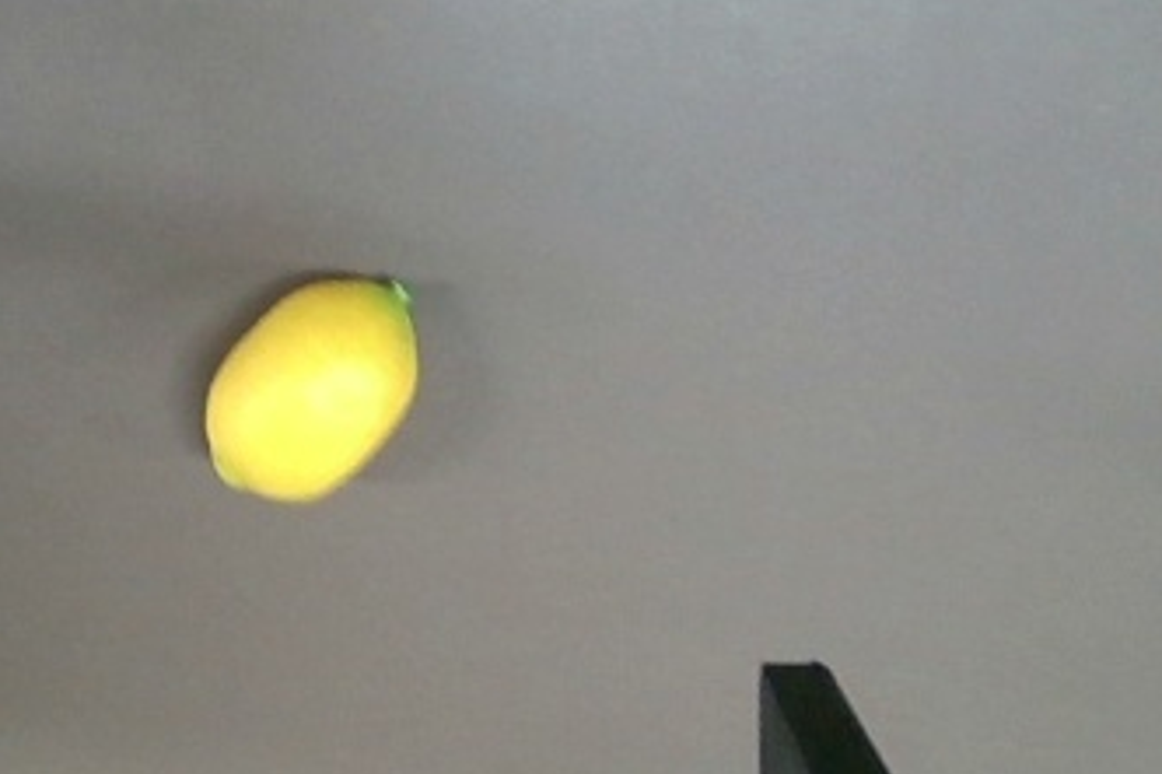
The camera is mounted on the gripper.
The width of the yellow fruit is 7.0 centimeters.
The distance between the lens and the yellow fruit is 45.5 centimeters.
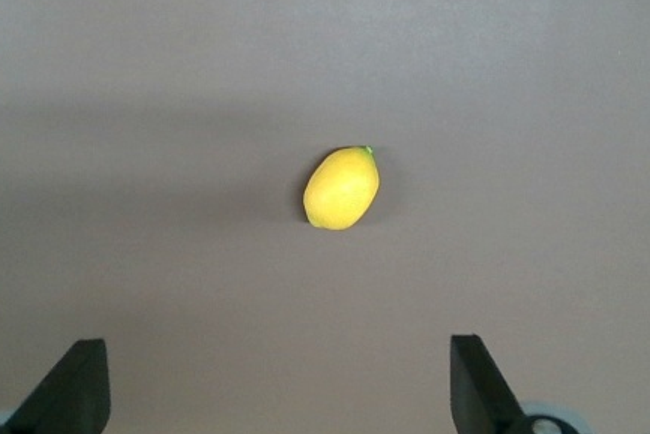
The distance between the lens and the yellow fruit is 53.7 centimeters.
